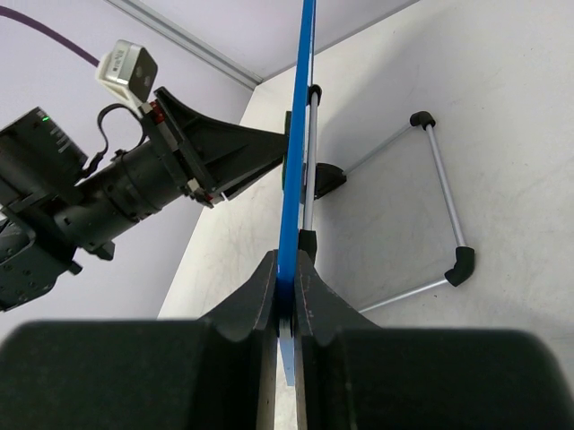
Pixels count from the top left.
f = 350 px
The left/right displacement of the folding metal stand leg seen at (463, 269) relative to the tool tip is eleven centimetres to the right.
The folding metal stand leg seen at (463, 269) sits twenty-two centimetres from the camera.
